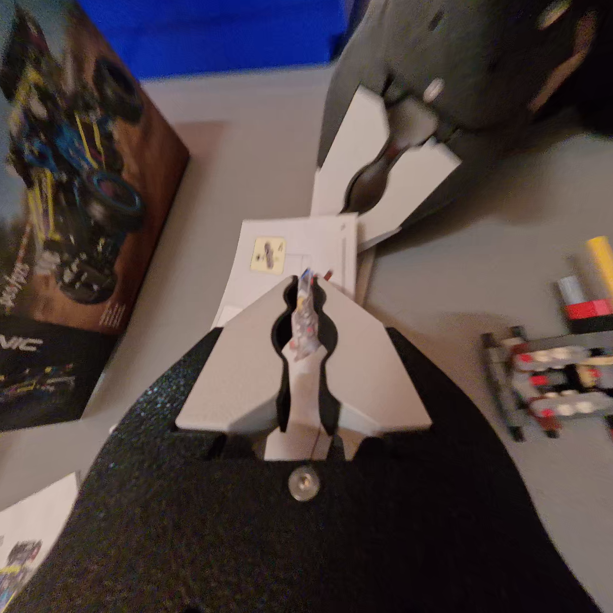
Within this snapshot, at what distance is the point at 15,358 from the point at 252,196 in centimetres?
19.3

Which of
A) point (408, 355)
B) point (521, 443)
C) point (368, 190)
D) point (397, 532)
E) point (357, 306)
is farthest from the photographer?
point (368, 190)

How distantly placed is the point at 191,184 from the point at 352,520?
28.1 centimetres

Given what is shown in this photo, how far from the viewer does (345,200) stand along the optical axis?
0.150 metres

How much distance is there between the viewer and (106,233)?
18.7cm

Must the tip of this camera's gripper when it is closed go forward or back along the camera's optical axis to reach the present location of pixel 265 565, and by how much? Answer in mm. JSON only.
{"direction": "back", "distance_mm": 112}

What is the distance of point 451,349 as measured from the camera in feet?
0.522

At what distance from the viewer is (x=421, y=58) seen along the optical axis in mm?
111

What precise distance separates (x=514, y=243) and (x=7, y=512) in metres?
0.403

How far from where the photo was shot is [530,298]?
15.8 centimetres

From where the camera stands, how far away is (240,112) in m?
0.264

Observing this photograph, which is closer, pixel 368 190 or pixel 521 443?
pixel 521 443

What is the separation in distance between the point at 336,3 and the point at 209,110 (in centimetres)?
14.8

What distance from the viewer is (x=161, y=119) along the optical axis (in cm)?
21.9

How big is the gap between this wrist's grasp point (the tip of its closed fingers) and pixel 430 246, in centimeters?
9.6

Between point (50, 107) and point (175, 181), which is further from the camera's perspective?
point (175, 181)

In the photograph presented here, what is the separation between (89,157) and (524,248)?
0.957 ft

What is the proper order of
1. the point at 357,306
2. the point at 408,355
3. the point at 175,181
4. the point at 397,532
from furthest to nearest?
the point at 175,181 > the point at 357,306 > the point at 408,355 > the point at 397,532

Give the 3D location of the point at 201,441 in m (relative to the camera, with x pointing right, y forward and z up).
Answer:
(-0.025, 0.061, -0.032)

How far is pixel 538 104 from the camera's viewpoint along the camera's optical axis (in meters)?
0.129

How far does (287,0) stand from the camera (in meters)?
0.214

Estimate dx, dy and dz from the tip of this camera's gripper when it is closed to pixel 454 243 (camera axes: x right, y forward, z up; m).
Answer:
(0.102, 0.025, 0.029)

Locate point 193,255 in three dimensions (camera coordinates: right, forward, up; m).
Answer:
(-0.098, 0.222, 0.044)

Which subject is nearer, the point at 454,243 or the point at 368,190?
the point at 454,243

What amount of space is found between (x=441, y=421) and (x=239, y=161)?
0.263 meters

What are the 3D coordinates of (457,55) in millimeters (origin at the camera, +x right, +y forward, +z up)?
(63, 108, 105)

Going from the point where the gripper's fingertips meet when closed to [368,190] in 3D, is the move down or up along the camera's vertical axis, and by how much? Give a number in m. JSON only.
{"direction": "up", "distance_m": 0.078}
